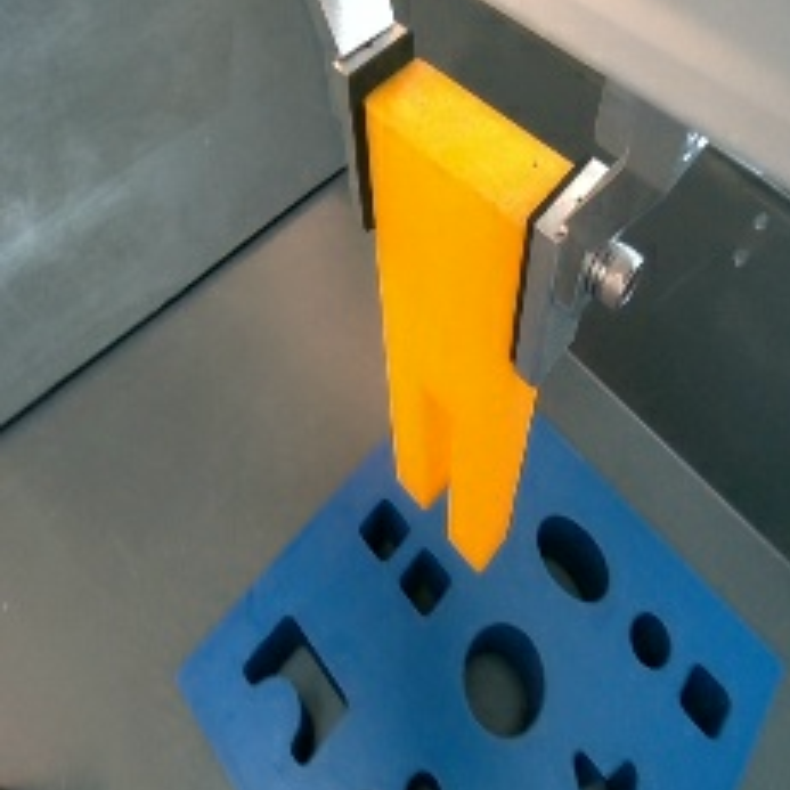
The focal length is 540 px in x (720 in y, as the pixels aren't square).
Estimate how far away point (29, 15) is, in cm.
38.0
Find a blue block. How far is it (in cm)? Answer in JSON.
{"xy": [634, 678], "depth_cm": 27.8}
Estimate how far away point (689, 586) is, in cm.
30.0
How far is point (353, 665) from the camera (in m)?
0.274
